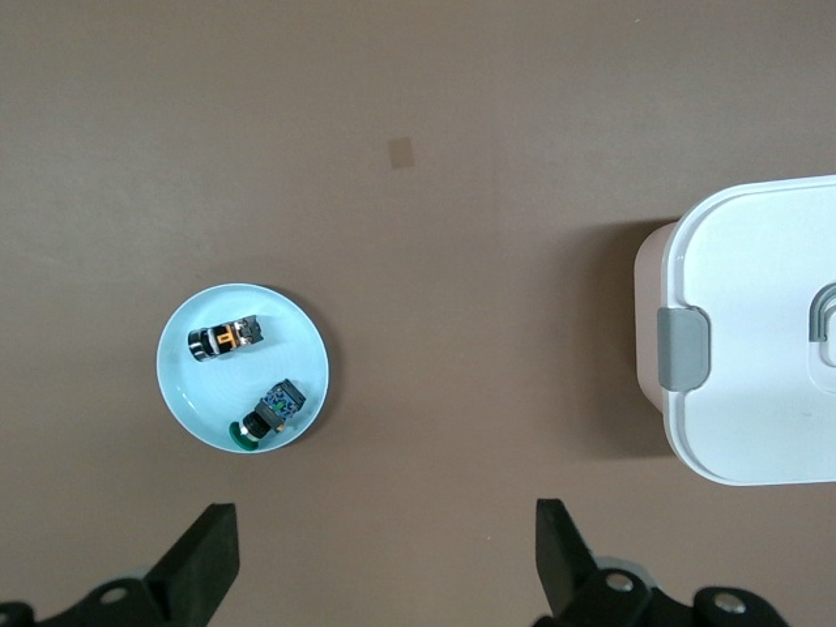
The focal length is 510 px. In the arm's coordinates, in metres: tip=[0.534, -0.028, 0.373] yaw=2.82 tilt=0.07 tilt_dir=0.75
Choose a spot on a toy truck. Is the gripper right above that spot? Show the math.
Toy truck: at (226, 337)
Spot straight below the gripper: (425, 323)
Gap right in the image ≈ -0.200 m
Gap up in the image ≈ -0.006 m
Image right, in the arm's axes = (cos(yaw), sin(yaw)) = (cos(2.82), sin(2.82)) = (-0.949, 0.316)
Image up, in the arm's axes = (-sin(yaw), cos(yaw)) = (-0.316, -0.949)
Move = gap right × image right + gap up × image up = -0.200 × (-0.949, 0.316) + (-0.006) × (-0.316, -0.949) = (0.192, -0.058) m
Target = tip + move = (0.534, -0.028) + (0.192, -0.058) = (0.726, -0.086) m
Distance to move = √(0.192² + (-0.058)²) = 0.201 m
Lined up (within 0.02 m)? 0.201 ≥ 0.02, so no
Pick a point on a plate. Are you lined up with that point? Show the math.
Plate: at (302, 352)
Spot straight below the gripper: (425, 323)
Gap right in the image ≈ -0.133 m
Gap up in the image ≈ -0.028 m
Image right, in the arm's axes = (cos(yaw), sin(yaw)) = (cos(2.82), sin(2.82)) = (-0.949, 0.316)
Image up, in the arm's axes = (-sin(yaw), cos(yaw)) = (-0.316, -0.949)
Move = gap right × image right + gap up × image up = -0.133 × (-0.949, 0.316) + (-0.028) × (-0.316, -0.949) = (0.135, -0.015) m
Target = tip + move = (0.534, -0.028) + (0.135, -0.015) = (0.669, -0.043) m
Distance to move = √(0.135² + (-0.015)²) = 0.136 m
Lined up (within 0.02 m)? 0.136 ≥ 0.02, so no
